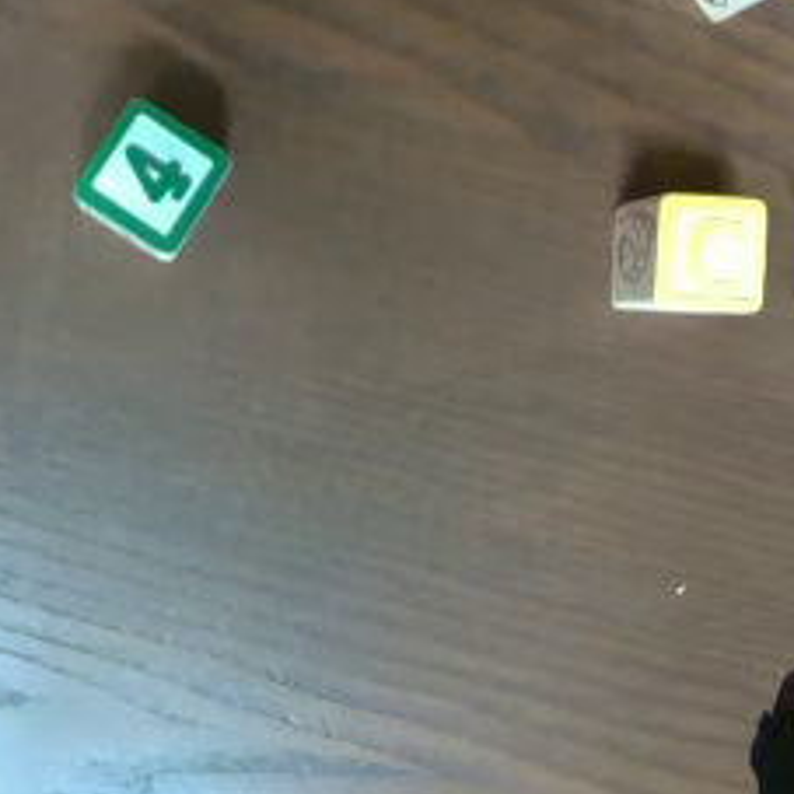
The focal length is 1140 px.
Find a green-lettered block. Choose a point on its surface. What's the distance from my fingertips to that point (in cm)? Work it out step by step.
Where the fingertips would meet: pixel (235, 735), depth ≈ 9.5 cm
Green-lettered block: pixel (155, 173), depth ≈ 28.3 cm
Forward = object depth − fingertip depth = 28.3 − 9.5 = 18.8 cm
Right of the fingertips ≈ -2.2 cm
Down from the fingertips ≈ -7.3 cm
Straight-line distance = √(forward² + right² + down²) = √(18.8² + (-2.2)² + (-7.3)²) = 20.3 cm
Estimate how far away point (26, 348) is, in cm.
31.0
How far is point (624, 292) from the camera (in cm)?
31.5
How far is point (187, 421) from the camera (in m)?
0.31
